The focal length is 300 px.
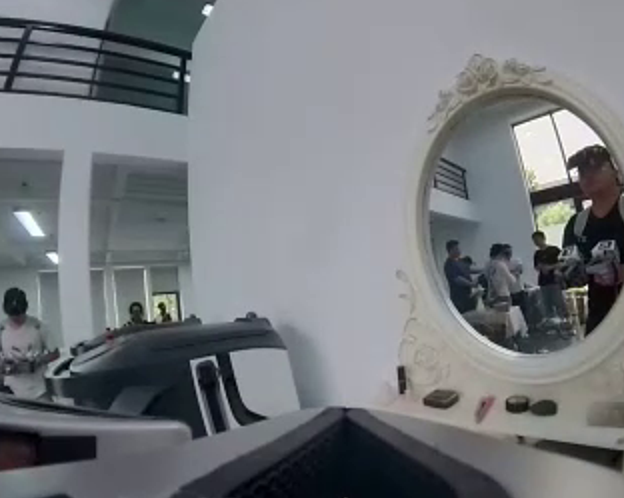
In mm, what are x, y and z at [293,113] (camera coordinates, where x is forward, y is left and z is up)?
(1155, 81, 538)

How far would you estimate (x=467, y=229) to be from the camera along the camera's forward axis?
0.636m

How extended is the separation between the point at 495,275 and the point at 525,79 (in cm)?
42.1

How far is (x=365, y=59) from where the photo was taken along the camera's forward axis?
848mm

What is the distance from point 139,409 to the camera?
24.20 inches

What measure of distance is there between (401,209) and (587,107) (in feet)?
1.551

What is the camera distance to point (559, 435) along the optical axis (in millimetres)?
371

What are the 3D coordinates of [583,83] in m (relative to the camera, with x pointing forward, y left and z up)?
(0.403, -0.497, 0.324)

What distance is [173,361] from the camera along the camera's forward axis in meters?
0.716

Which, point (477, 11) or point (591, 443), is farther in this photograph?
point (477, 11)

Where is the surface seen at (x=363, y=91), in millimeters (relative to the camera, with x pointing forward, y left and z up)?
(855, -146, 479)

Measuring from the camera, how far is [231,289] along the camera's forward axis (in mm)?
1638

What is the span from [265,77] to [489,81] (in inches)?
44.37

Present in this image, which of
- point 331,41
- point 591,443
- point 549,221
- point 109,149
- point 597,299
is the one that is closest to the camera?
point 591,443

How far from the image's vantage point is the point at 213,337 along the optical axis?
0.827m

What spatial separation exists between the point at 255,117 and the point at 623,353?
5.200 ft

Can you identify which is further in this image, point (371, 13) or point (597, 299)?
point (371, 13)

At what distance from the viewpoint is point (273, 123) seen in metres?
1.284

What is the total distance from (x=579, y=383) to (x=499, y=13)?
2.639ft

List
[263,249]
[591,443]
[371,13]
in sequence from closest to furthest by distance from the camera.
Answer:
[591,443] → [371,13] → [263,249]

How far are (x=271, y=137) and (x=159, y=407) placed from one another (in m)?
1.093

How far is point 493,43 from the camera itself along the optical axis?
538mm

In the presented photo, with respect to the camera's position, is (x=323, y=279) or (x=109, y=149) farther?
(x=109, y=149)
